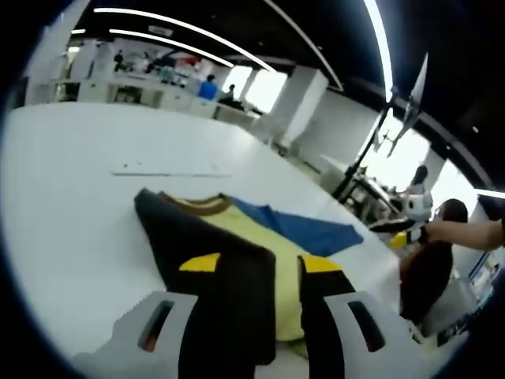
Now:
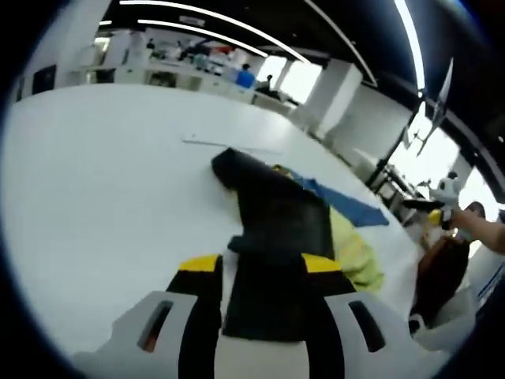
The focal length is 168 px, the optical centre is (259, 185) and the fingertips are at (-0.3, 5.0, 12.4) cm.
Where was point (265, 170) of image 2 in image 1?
[184, 219]
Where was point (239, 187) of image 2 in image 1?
[154, 240]
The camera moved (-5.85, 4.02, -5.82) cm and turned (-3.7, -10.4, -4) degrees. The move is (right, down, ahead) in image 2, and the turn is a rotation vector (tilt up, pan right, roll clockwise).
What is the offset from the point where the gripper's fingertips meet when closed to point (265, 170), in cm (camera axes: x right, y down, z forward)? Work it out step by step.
Same point in image 1: (184, 219)
Lens distortion: too large to triangulate
Estimated depth ≈ 22.4 cm
Right of the camera = (x - centre x) · depth / focal length = (265 - 259) · 22.4 / 168 = 0.8 cm
Down from the camera = (y - centre y) · depth / focal length = (170 - 185) · 22.4 / 168 = -2.0 cm
From the fingertips = (right, down, depth) - fingertips = (0.8, -2.0, 22.4) - (-0.3, 5.0, 12.4) = (1.1, -7.0, 10.0) cm
Is that point where the fingertips would close? no
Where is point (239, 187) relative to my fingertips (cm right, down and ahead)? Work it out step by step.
Same point in image 1: (154, 240)
Lens distortion: too large to triangulate
Estimated depth ≈ 23.3 cm
Right of the camera = (x - centre x) · depth / focal length = (239 - 259) · 23.3 / 168 = -2.8 cm
Down from the camera = (y - centre y) · depth / focal length = (187 - 185) · 23.3 / 168 = 0.3 cm
From the fingertips = (right, down, depth) - fingertips = (-2.8, 0.3, 23.3) - (-0.3, 5.0, 12.4) = (-2.5, -4.7, 10.9) cm
Is that point where the fingertips would close? no
